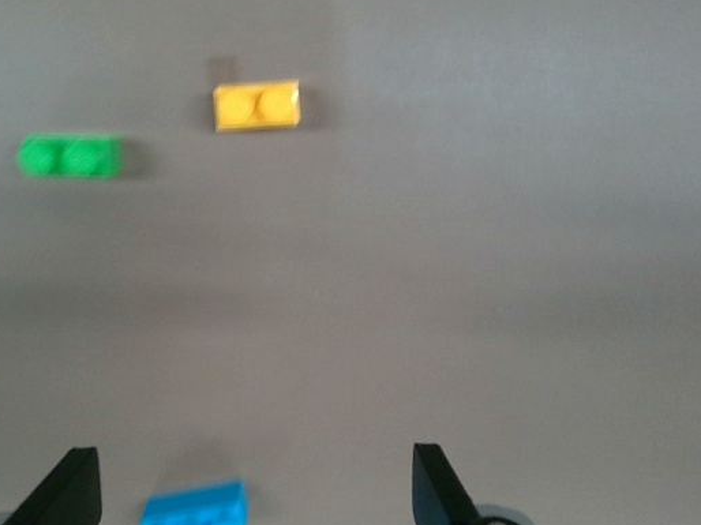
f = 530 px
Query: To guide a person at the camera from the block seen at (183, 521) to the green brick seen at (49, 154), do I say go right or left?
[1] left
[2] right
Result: [1]
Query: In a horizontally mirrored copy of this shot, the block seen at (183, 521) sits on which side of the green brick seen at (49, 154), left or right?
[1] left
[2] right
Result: [1]
